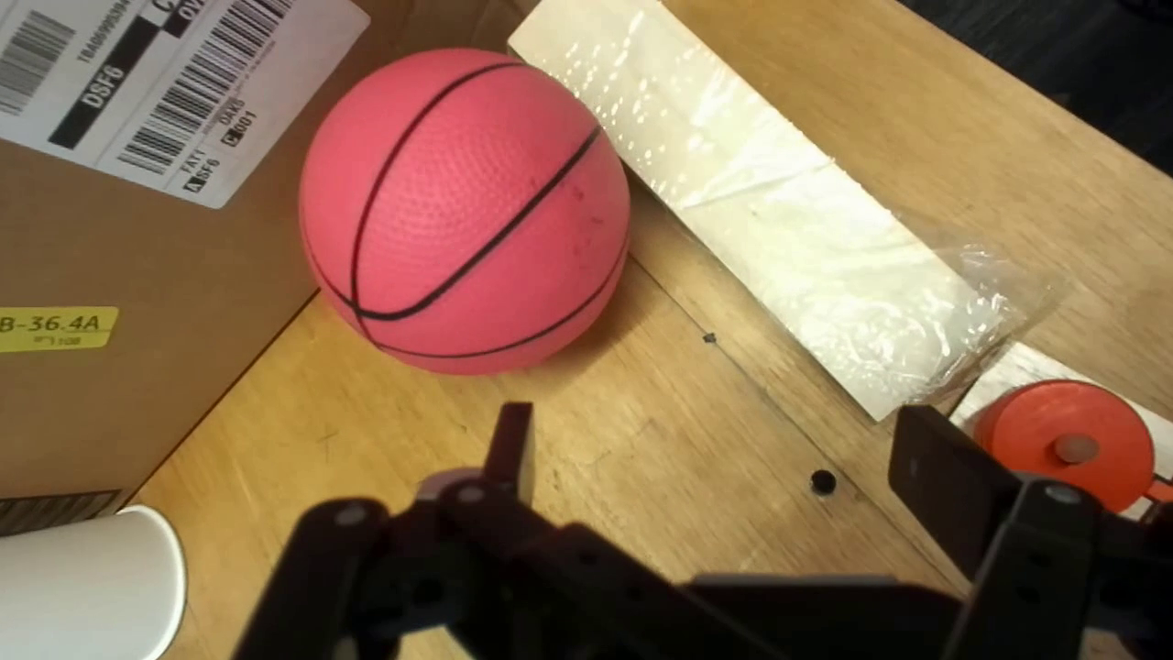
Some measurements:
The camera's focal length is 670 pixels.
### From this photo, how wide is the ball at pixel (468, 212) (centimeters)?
roughly 11cm

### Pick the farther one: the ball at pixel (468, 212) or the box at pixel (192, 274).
the box

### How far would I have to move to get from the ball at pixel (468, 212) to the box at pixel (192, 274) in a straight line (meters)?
roughly 0.18m

